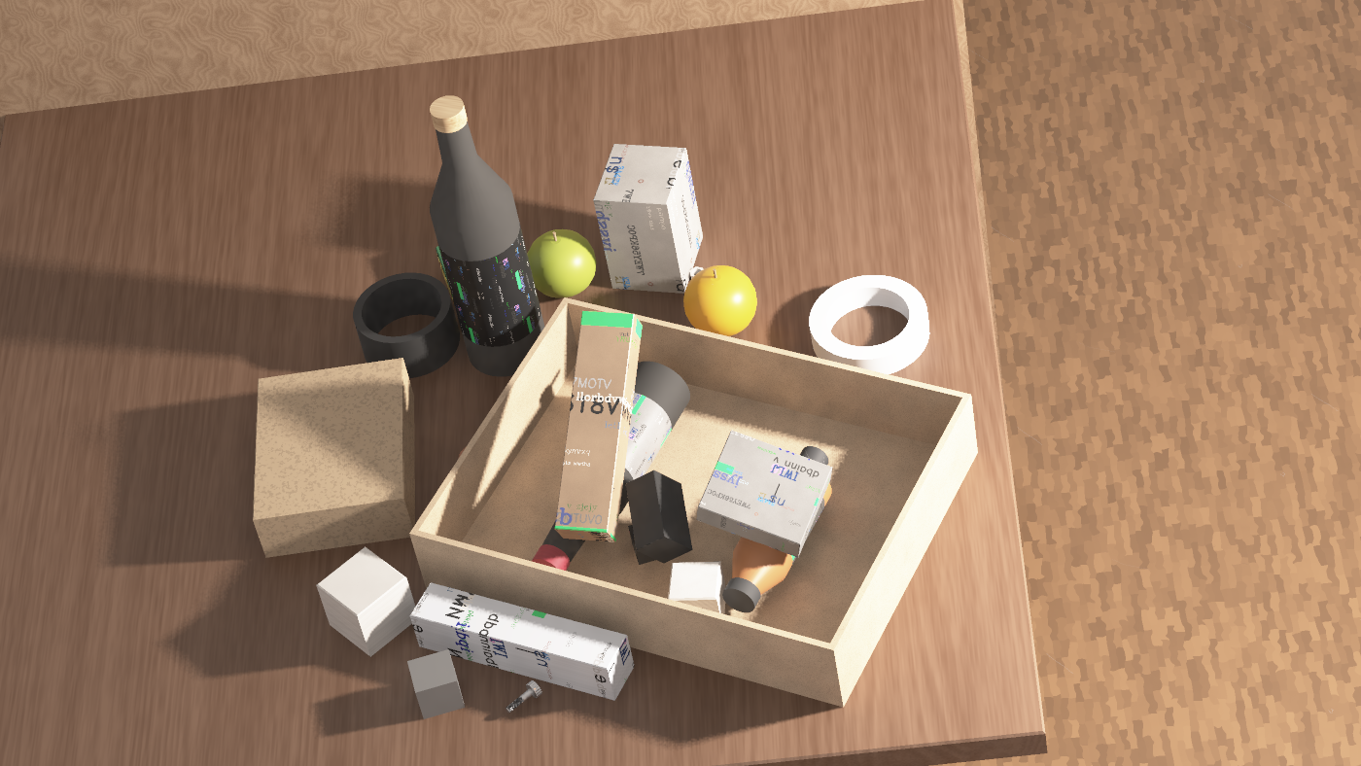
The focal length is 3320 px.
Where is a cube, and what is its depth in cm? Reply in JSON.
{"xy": [698, 584], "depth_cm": 280.6}
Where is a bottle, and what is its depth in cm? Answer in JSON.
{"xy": [482, 249], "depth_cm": 295.8}
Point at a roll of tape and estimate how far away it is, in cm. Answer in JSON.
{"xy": [401, 303], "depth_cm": 313.7}
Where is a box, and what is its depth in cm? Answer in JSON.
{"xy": [334, 458], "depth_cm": 295.9}
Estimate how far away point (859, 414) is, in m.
2.95
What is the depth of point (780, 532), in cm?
279.5
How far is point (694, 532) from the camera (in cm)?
290.4
